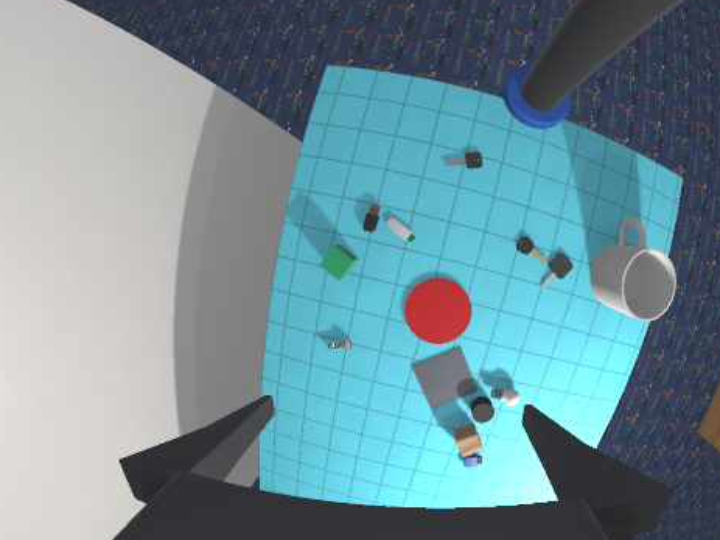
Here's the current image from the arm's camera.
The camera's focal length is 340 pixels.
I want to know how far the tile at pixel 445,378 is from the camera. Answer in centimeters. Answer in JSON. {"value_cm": 42.2}
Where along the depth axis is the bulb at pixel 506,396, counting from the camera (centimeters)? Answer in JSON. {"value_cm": 39.1}
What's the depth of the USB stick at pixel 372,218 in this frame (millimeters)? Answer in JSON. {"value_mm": 412}
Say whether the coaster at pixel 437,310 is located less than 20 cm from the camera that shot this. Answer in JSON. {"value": false}
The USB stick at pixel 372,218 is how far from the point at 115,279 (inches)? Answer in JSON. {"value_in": 17.1}
